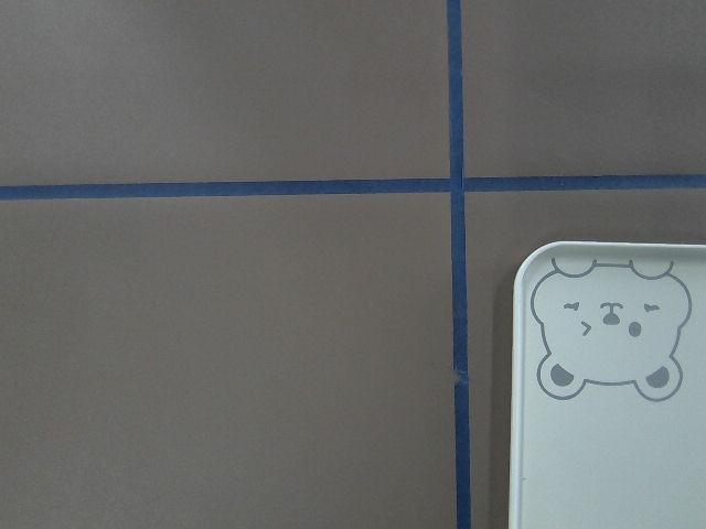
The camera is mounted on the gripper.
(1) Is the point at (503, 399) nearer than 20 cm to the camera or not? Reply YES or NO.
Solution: NO
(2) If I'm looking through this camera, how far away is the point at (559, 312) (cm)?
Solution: approximately 36.1 cm
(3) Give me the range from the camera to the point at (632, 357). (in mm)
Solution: approximately 360 mm
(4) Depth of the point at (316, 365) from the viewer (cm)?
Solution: approximately 36.4 cm
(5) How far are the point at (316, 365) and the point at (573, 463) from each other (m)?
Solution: approximately 0.192 m
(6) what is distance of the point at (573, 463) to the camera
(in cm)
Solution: approximately 35.8 cm
